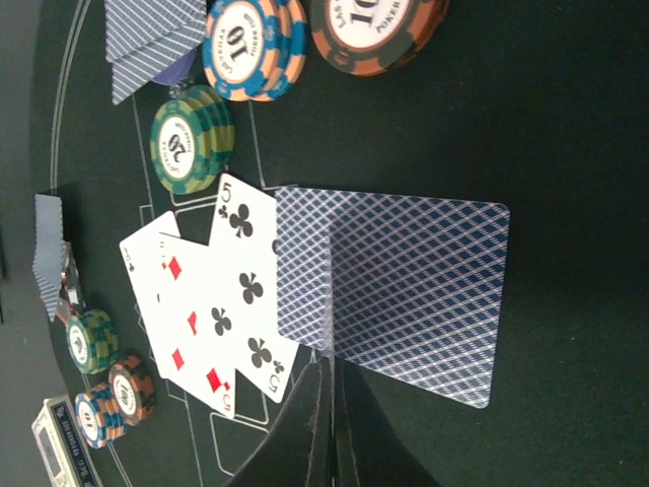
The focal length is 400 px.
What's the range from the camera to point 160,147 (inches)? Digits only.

6.9

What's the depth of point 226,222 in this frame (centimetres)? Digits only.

17.5

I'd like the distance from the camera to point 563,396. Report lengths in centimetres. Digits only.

10.4

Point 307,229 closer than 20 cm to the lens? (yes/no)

yes

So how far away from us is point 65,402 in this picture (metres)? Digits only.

0.338

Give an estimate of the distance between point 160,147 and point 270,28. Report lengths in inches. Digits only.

3.0

